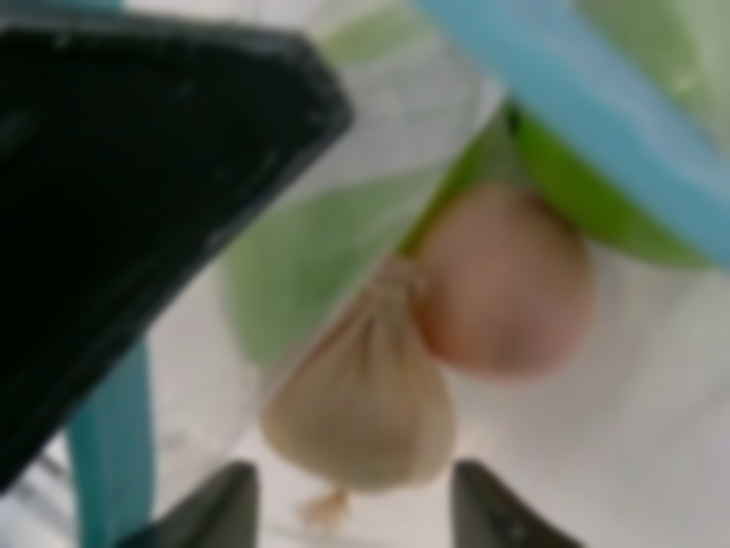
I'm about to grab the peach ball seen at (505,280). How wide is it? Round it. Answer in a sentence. The peach ball seen at (505,280) has a width of 5 centimetres.
